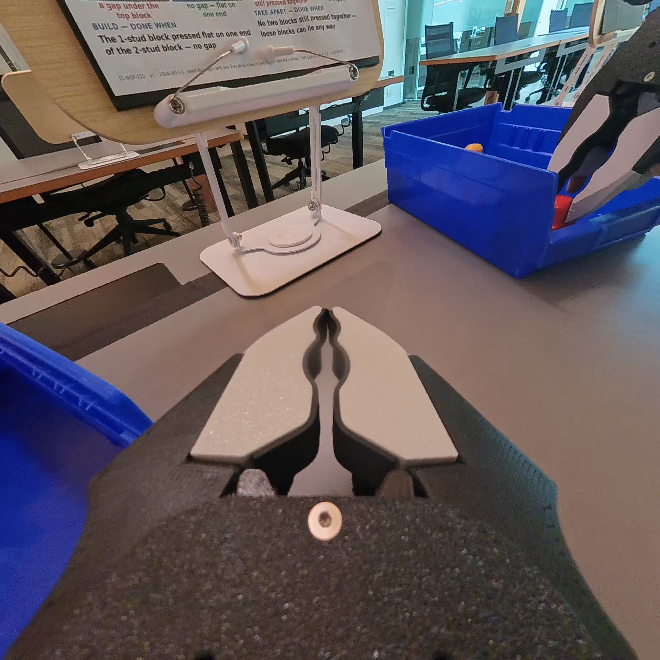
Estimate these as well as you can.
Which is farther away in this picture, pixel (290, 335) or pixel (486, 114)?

pixel (486, 114)

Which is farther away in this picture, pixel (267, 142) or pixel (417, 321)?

pixel (267, 142)

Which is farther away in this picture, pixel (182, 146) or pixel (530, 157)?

pixel (182, 146)

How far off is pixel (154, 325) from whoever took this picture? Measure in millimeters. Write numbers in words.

two hundred ninety-three millimetres

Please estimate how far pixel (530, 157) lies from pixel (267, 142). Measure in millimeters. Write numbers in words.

two thousand three hundred thirteen millimetres

